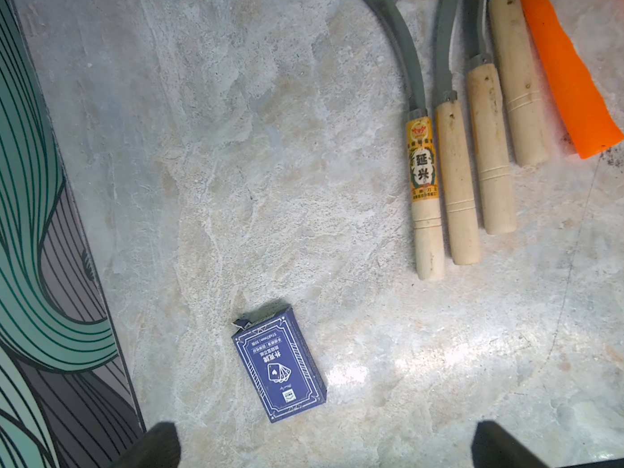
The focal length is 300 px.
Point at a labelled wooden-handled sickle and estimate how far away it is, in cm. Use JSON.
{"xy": [522, 91], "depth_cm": 23.7}
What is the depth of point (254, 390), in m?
0.316
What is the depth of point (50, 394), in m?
0.296
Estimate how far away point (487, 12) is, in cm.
25.0
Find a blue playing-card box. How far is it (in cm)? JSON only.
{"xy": [271, 344], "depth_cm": 28.6}
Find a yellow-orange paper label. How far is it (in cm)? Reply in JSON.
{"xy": [420, 135], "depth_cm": 25.0}
